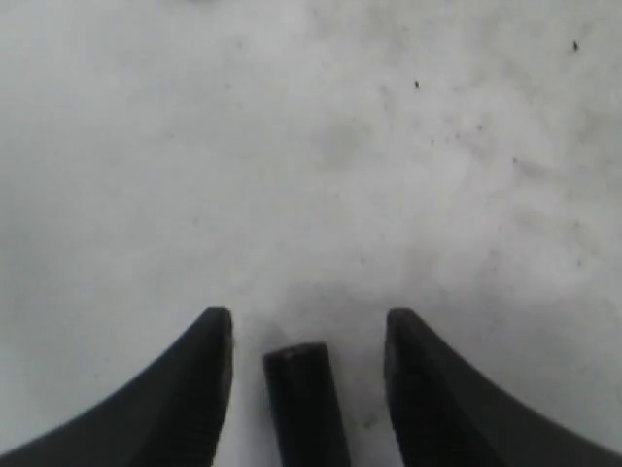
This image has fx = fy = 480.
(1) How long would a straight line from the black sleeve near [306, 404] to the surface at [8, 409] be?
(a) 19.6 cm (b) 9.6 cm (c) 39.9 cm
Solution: b
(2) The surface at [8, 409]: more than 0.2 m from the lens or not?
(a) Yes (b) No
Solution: b
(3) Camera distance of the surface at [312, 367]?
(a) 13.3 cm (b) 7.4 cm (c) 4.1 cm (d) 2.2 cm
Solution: a
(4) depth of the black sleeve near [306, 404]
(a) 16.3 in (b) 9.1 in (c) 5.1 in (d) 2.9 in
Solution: c
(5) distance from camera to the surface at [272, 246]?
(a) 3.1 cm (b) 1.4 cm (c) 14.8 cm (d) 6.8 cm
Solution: c
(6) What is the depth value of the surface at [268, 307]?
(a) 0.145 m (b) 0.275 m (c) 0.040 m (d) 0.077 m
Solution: a
